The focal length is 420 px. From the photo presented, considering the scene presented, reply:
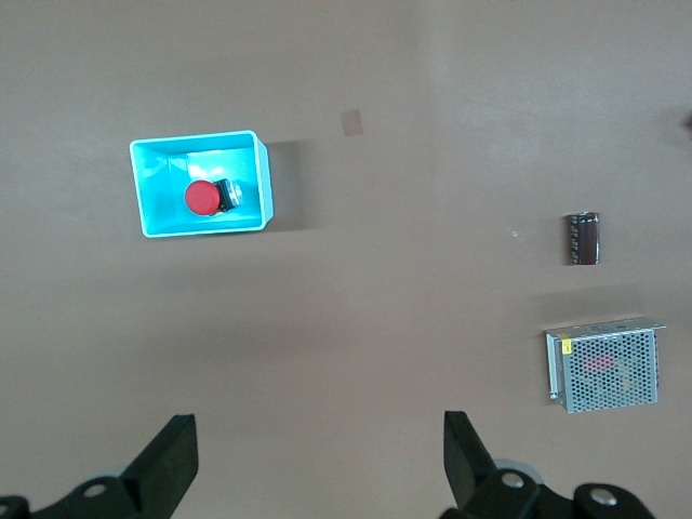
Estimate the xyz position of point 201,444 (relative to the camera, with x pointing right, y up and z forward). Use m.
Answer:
(-0.214, -0.262, 0.604)

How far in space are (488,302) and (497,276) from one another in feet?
0.119

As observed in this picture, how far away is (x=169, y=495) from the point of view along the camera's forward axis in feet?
0.417

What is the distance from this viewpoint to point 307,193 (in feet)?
1.745

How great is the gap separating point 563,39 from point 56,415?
844mm

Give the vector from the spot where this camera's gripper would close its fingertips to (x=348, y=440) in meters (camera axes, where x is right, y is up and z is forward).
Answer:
(0.009, -0.187, 0.426)

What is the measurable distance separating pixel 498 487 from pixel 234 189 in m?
0.491

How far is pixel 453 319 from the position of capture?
55.1 centimetres

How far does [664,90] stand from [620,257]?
202 mm

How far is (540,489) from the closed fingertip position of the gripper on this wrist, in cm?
8.4

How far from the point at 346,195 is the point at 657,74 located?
0.391 meters

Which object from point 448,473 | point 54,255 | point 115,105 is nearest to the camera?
point 448,473

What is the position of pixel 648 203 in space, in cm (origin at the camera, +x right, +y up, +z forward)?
(36.8, 7.4, 51.2)

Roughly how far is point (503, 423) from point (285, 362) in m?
0.310

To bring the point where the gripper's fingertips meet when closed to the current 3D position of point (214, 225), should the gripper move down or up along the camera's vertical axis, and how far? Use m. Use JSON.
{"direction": "up", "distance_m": 0.109}

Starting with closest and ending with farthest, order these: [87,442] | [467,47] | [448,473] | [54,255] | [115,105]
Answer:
1. [448,473]
2. [467,47]
3. [115,105]
4. [54,255]
5. [87,442]

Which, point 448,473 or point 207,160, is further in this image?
point 207,160

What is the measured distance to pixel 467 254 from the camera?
0.535 metres

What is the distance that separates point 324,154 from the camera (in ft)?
1.713

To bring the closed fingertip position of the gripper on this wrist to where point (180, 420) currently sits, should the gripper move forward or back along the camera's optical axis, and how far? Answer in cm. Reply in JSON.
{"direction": "back", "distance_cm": 1.9}

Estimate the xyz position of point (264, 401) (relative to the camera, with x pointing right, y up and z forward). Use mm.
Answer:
(-119, -193, 587)

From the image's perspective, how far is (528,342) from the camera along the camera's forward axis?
551 mm

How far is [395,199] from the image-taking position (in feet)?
1.730

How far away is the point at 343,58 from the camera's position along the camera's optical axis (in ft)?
1.643

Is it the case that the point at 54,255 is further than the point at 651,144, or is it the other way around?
the point at 54,255

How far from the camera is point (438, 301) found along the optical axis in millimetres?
548
